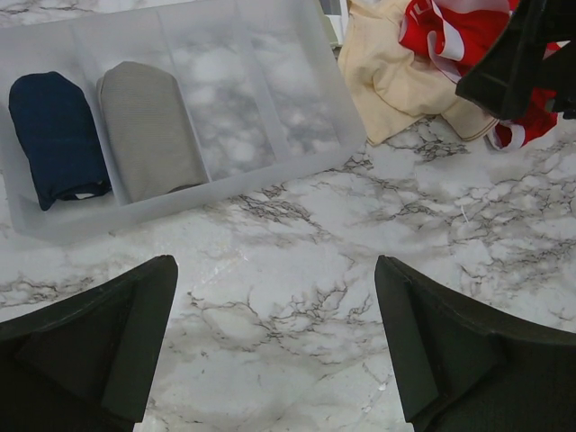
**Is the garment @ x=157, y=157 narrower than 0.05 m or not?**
no

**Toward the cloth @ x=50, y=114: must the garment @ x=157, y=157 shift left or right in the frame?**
left

